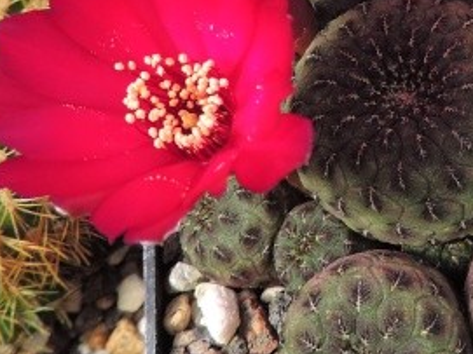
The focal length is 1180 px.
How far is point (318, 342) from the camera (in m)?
0.125
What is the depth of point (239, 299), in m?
0.147
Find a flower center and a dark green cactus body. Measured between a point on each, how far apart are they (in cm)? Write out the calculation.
Flower center: pixel (177, 103), depth: about 11.4 cm
Dark green cactus body: pixel (418, 119), depth: about 12.0 cm
Gap across the image: about 2.3 cm
Depth gap = 12.0 - 11.4 = 0.6 cm
Distance = sqrt(gap across the image^2 + depth gap^2) = sqrt(2.3^2 + 0.6^2) = 2.4 cm
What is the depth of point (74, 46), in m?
0.111
